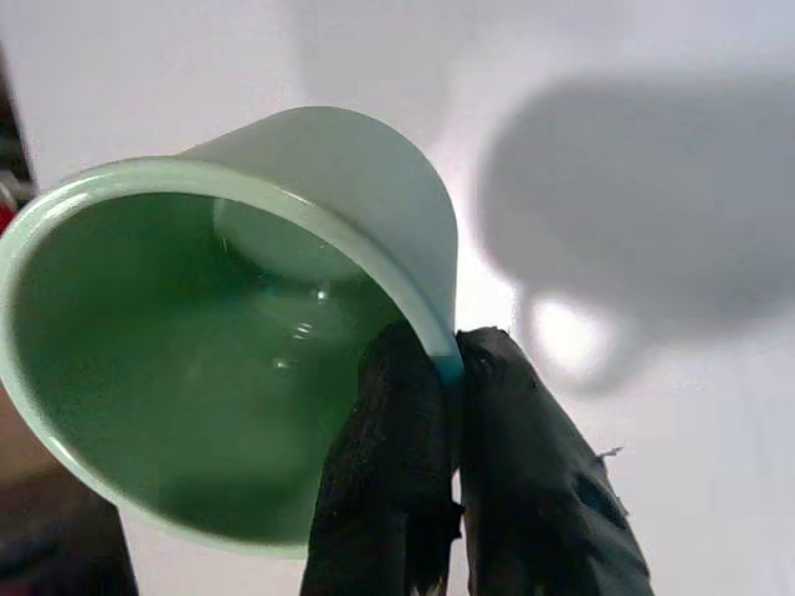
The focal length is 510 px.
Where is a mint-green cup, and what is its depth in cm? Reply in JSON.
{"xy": [196, 297], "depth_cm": 14.4}
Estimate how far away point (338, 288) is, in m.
0.164
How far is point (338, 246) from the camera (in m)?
0.070
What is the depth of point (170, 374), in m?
0.128
